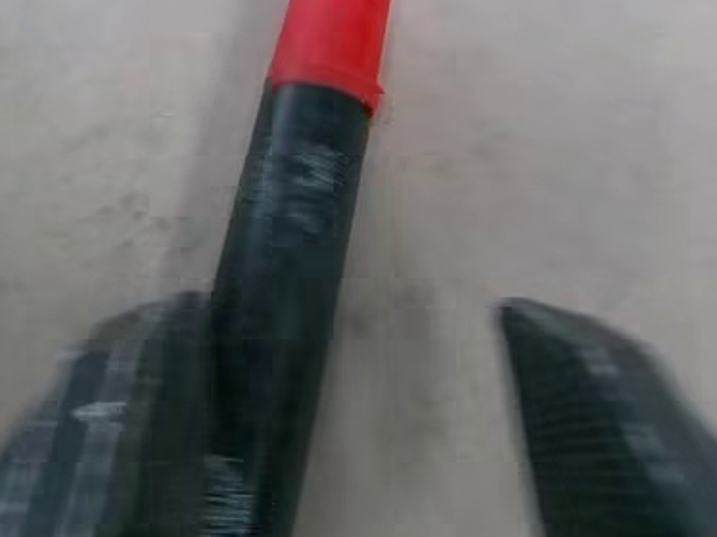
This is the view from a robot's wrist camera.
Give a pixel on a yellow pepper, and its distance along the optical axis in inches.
Not in this picture.

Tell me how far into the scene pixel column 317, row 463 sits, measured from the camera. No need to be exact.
4 inches.

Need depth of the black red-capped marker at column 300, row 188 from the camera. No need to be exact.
4 inches.

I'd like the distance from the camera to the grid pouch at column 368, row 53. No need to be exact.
Not in frame.

